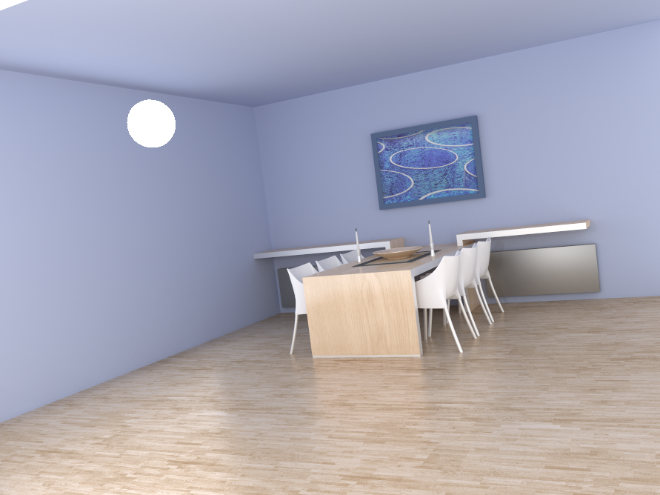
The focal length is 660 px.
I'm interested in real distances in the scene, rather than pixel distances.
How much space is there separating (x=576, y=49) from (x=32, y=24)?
5.13 m

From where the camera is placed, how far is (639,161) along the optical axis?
260 inches

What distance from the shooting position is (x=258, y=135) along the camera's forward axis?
27.9 feet

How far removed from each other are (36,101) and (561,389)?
463cm

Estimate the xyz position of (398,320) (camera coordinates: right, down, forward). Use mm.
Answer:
(567, 601, 5406)

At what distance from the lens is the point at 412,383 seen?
4620 mm

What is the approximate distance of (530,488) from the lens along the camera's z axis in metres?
2.81

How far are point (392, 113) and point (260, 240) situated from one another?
2.29 metres

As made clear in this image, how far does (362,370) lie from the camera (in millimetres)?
5158

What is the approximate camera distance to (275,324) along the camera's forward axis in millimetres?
7760

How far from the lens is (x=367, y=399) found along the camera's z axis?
4.38 meters

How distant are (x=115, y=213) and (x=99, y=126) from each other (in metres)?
0.82

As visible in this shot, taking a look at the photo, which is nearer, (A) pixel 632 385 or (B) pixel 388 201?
(A) pixel 632 385

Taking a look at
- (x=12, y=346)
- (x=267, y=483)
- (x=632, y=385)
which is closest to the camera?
(x=267, y=483)

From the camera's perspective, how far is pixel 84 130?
5.90 meters

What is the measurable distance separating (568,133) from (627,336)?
2513 mm

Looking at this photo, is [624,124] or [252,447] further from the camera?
[624,124]

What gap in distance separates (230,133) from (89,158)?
7.61ft

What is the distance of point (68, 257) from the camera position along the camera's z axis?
5.62 metres

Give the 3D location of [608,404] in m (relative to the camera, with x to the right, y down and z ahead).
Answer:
(1.57, 0.89, 3.71)

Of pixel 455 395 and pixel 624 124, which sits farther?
pixel 624 124

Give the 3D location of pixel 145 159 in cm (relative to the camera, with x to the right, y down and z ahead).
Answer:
(-185, -88, 659)

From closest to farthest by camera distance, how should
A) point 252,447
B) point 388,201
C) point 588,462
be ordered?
point 588,462, point 252,447, point 388,201
